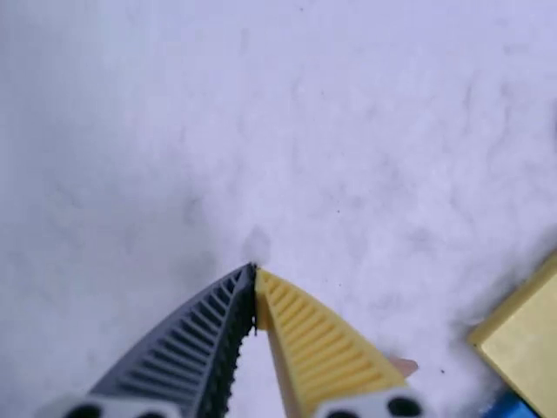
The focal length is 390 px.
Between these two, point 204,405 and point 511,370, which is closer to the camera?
point 204,405

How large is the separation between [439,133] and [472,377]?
9.3 centimetres

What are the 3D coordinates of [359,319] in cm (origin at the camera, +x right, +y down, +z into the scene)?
(3.1, 4.2, 15.1)

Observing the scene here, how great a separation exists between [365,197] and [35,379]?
147 mm

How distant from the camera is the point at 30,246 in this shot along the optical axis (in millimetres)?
153

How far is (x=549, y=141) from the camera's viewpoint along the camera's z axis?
0.15 meters

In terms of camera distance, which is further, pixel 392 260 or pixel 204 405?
pixel 392 260

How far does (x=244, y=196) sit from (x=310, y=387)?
0.08 metres

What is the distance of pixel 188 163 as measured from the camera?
0.15 m

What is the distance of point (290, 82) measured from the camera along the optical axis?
14.9 centimetres

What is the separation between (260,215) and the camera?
150mm

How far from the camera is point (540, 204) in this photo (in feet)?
0.48

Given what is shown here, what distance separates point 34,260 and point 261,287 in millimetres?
97

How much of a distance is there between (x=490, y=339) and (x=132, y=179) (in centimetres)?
14.3

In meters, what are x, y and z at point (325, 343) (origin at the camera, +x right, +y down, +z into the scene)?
(0.011, 0.032, 0.093)

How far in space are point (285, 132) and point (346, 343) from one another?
0.275ft

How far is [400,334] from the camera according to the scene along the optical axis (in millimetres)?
150

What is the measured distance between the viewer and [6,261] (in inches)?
6.04

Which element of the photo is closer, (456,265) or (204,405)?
(204,405)

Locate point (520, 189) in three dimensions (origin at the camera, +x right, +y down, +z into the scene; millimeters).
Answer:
(91, -8, 148)

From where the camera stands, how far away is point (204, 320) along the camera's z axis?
9.8 centimetres
